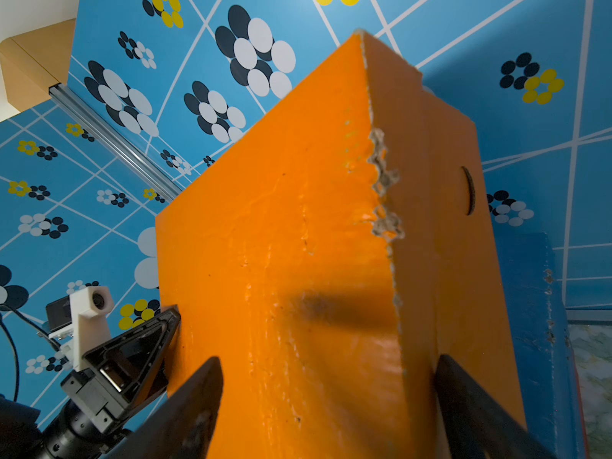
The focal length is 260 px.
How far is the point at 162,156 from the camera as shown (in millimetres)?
663

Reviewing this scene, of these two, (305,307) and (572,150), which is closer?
(305,307)

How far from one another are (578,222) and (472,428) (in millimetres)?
475

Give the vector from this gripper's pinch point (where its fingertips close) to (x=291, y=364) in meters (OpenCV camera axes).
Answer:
(-0.012, 0.004, 0.014)

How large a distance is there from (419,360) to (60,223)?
788 millimetres

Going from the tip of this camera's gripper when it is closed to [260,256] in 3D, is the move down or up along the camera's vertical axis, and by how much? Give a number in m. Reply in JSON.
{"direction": "up", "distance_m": 0.037}

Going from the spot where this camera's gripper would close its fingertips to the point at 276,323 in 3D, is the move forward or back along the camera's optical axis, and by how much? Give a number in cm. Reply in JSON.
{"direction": "forward", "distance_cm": 2.3}

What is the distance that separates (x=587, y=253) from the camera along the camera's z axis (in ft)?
1.275

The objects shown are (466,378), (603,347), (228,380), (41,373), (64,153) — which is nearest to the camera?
(466,378)

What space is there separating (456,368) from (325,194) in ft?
0.223

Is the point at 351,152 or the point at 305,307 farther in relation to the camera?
the point at 305,307

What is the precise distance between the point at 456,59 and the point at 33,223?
829mm

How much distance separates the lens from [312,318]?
9.8 centimetres

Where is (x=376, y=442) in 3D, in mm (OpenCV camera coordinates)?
(21, 59, 76)

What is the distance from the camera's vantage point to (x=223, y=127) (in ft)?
1.691

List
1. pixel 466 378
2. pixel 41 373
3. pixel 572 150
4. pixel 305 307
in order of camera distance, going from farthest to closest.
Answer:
pixel 41 373, pixel 572 150, pixel 305 307, pixel 466 378

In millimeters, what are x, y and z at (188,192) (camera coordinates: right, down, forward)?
(-116, -34, 263)

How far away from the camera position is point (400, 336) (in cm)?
7.2

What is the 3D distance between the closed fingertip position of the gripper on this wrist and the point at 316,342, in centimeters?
1.0

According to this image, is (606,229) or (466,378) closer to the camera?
(466,378)

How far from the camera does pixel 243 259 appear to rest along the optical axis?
16.1cm

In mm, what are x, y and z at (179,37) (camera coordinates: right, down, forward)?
(-203, -289, 421)

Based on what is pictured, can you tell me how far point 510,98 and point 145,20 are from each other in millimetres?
549

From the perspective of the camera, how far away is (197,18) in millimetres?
388

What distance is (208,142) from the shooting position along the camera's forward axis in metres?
0.563

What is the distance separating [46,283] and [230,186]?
0.649 m

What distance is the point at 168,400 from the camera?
0.252 ft
